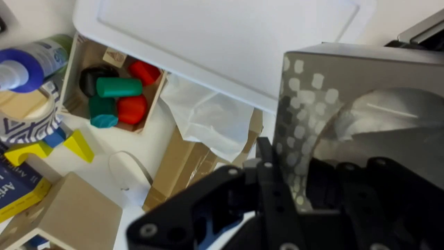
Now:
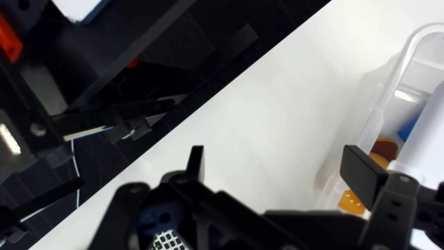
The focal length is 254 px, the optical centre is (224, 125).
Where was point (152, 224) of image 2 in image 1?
on the gripper
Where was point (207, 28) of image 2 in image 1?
out of view
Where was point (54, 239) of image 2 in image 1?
out of view
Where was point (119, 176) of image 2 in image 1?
out of view
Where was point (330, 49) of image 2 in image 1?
out of view
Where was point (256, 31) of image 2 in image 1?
out of view
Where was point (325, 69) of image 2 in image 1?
out of view
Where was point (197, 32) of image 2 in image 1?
out of view
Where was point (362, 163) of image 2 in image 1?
on the gripper
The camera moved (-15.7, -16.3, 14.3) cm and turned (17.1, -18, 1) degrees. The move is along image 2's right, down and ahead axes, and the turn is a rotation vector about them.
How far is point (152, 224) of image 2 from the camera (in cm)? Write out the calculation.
Same point in image 1: it moves with the camera, so can't triangulate
Estimated depth ≈ 11.2 cm
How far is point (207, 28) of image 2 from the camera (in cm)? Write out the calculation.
Same point in image 1: out of view, so can't triangulate
Estimated depth ≈ 100.3 cm
